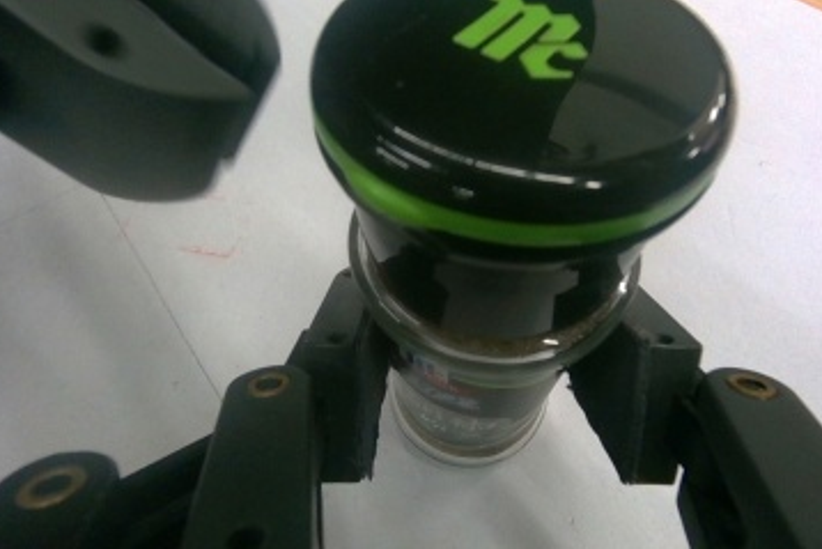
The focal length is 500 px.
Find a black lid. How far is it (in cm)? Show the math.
Position in the image: (524, 116)
Edge pixels: (318, 122), (731, 122)
Apparent size = 731 - 318 = 413 px
Real size ≈ 3.5 cm
Depth = focal length * real size / apparent size = 500 * 3.5 / 413 = 4.2 cm
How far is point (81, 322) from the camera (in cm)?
15.3
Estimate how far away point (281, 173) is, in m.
0.183
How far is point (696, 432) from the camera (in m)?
0.066
